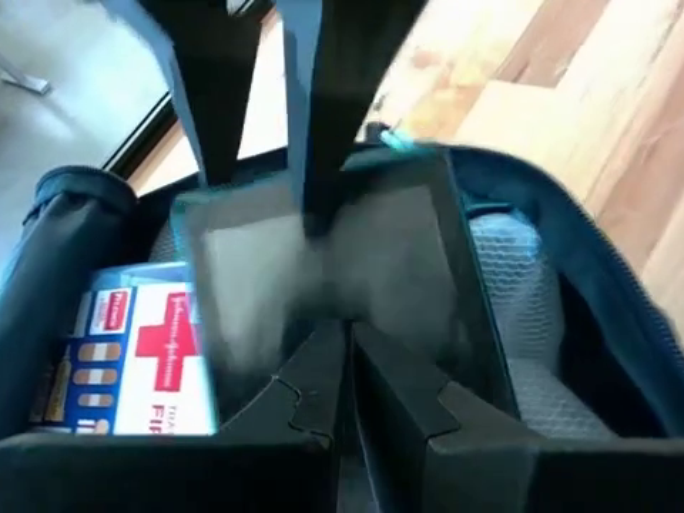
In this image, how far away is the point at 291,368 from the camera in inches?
3.01

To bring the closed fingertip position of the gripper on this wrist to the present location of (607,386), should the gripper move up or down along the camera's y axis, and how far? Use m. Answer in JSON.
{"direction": "down", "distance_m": 0.038}

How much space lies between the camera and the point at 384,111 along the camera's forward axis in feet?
1.189

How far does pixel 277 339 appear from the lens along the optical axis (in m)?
0.125

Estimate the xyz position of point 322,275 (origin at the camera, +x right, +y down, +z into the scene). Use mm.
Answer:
(-6, 5, 127)

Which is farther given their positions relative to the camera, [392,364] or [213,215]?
[213,215]

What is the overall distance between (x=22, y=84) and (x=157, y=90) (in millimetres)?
1252

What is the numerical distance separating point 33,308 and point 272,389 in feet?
0.666

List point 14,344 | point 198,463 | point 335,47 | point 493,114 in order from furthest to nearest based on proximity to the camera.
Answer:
point 493,114
point 14,344
point 335,47
point 198,463

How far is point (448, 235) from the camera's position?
12.7 cm

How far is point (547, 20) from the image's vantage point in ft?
1.145

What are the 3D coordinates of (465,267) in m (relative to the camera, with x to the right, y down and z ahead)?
(0.032, 0.003, 0.125)

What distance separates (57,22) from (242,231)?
4141 mm

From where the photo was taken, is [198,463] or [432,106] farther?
[432,106]

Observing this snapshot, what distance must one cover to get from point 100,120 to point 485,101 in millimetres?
2584

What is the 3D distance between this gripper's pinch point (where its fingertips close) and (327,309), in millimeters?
18

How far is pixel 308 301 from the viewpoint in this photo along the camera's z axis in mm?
127

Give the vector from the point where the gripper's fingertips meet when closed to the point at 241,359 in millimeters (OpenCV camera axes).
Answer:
(-28, 8, 15)

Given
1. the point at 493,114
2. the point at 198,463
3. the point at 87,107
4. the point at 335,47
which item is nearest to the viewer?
the point at 198,463

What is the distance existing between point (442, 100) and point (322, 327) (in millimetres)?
293

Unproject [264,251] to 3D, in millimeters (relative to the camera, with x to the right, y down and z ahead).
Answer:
(-22, -1, 129)

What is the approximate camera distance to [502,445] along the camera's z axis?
0.044 metres

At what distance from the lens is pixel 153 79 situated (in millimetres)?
2443

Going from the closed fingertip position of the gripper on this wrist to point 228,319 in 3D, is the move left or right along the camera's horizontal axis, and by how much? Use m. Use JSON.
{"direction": "left", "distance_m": 0.032}

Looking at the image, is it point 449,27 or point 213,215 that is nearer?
point 213,215

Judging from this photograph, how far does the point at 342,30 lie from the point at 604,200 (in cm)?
20.7

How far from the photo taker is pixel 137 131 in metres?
0.452
